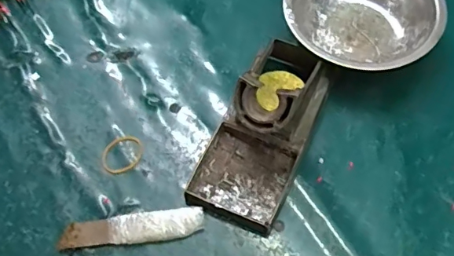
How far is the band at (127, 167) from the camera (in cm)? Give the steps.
Edge pixels: (101, 154), (142, 154)
Actual span ≈ 3.2 cm
Span in the image = 142 - 101 = 41 px
Focal length ≈ 490 px
Depth = focal length × actual span / span in the image = 490 × 3.2 / 41 = 38.2 cm
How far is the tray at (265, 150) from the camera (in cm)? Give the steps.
Edge pixels: (304, 48), (226, 218)
Actual span ≈ 14.0 cm
Span in the image = √((304 - 226)² + (218 - 48)²) = 187 px
Depth = focal length × actual span / span in the image = 490 × 14.0 / 187 = 36.7 cm
